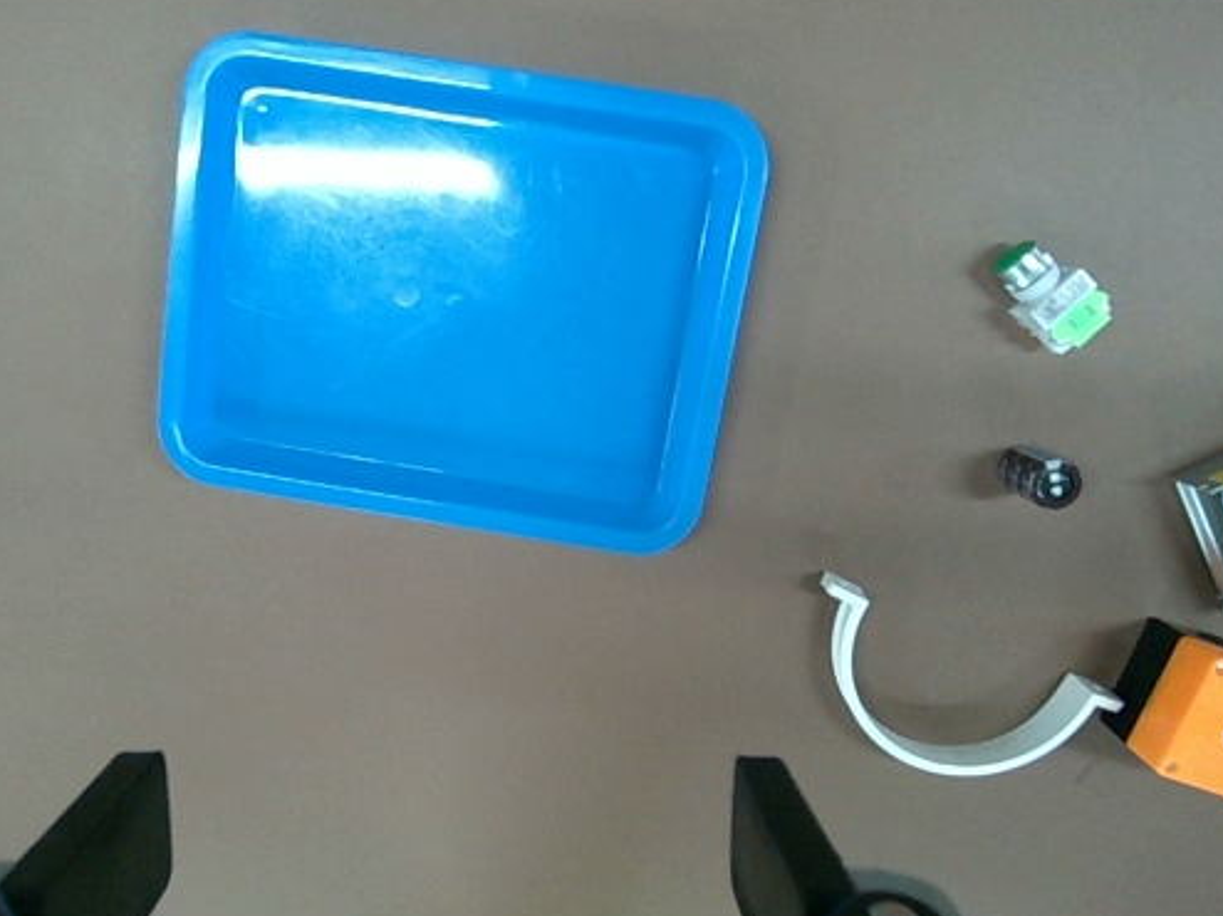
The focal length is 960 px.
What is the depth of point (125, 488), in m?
0.62
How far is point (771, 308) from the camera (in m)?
0.57
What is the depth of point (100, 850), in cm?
12.6
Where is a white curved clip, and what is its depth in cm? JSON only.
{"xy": [1078, 699], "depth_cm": 59.7}
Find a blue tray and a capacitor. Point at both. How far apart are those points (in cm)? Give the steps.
Blue tray: pixel (456, 283), depth ≈ 58.2 cm
Capacitor: pixel (1043, 476), depth ≈ 54.1 cm
Offset across the image ≈ 35.4 cm
Depth offset = 58.2 − 54.1 = 4.1 cm
Total distance = √(offset across the image² + depth offset²) = √(35.4² + 4.1²) = 35.6 cm
